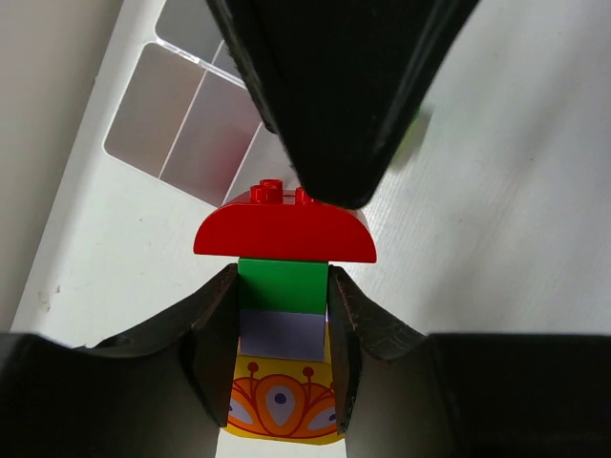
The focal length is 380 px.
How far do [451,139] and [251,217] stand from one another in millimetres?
249

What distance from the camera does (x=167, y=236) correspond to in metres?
0.44

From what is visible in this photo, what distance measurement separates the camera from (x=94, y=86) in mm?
509

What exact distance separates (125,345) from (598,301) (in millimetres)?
318

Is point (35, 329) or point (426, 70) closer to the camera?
point (426, 70)

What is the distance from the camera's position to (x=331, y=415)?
0.14 metres

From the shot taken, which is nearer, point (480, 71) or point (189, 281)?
point (480, 71)

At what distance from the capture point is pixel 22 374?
1.40 inches

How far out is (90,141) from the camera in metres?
0.51

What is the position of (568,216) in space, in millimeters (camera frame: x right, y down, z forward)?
(202, -12, 277)

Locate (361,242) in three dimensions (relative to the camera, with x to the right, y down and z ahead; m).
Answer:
(0.021, 0.003, 0.125)

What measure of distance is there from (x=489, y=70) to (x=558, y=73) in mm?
49

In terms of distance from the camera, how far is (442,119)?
319 mm

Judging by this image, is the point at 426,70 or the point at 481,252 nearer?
the point at 426,70

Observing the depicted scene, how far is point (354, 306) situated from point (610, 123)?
0.29 metres

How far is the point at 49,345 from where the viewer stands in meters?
0.04

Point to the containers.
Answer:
[177,119]

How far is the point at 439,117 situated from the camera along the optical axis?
12.62 inches
